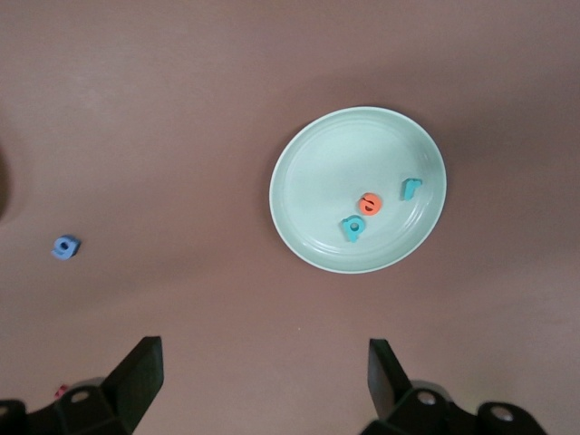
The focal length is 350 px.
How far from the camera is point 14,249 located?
0.45m

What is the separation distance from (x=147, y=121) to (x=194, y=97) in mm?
61

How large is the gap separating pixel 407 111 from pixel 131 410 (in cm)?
36.5

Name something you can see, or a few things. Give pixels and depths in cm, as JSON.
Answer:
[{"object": "green plate", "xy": [358, 191], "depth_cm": 41.3}]

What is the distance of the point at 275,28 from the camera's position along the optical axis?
347mm

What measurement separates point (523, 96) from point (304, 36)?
0.24 metres

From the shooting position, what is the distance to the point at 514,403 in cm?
55.8

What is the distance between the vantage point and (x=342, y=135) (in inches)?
15.17

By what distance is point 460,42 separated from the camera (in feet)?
1.15

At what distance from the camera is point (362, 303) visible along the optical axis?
48.1 centimetres

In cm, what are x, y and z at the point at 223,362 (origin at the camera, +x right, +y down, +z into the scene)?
(-10.4, 21.7, 52.6)

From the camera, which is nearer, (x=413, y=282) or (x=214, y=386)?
(x=413, y=282)

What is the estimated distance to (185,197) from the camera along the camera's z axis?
1.377ft

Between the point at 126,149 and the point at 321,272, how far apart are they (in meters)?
0.28

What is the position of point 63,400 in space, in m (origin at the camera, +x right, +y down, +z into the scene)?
(-0.067, 0.054, 0.103)

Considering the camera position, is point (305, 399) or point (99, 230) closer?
point (99, 230)

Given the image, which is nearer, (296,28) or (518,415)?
(518,415)

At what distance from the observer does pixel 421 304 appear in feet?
1.58
